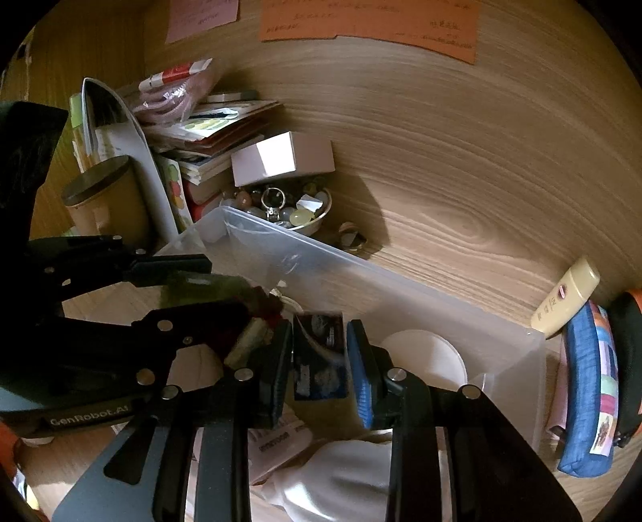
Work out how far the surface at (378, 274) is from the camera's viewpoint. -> 14.2 cm
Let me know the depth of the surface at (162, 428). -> 4.8 cm
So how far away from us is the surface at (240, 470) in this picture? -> 4.3 cm
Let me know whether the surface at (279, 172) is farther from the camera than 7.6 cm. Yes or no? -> yes
